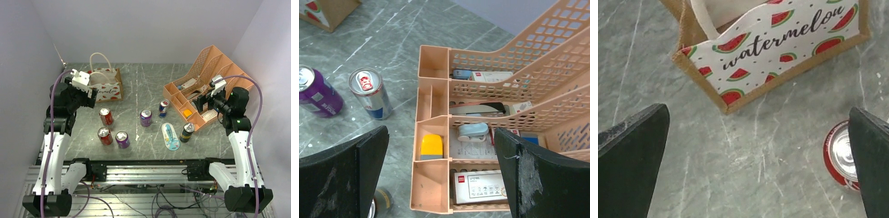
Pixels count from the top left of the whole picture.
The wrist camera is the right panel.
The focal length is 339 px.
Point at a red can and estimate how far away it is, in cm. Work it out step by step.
Location: (841, 155)
Endpoints: (833, 127), (843, 185)
Size in pixels = sqrt((843 - 833)**2 + (185 - 127)**2) = 59 px
True size ~ 5.1 cm
Distance from the camera = focal length * true size / size in pixels = 339 * 5.1 / 59 = 29.3 cm
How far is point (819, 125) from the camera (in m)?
0.425
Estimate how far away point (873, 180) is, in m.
0.119
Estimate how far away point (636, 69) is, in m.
0.522
